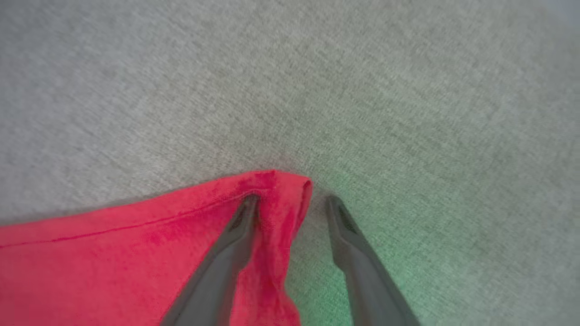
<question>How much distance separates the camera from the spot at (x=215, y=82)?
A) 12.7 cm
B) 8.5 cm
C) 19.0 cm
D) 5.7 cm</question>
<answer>B</answer>
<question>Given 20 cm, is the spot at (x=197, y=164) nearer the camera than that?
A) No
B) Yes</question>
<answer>B</answer>
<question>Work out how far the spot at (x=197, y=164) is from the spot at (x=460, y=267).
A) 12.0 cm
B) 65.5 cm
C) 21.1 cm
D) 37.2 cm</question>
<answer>A</answer>
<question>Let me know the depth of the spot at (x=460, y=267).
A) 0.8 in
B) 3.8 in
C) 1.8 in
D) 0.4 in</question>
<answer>B</answer>
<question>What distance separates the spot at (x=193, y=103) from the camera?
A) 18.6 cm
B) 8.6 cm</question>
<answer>B</answer>
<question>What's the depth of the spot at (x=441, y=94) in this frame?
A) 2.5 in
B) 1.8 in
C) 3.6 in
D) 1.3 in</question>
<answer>C</answer>
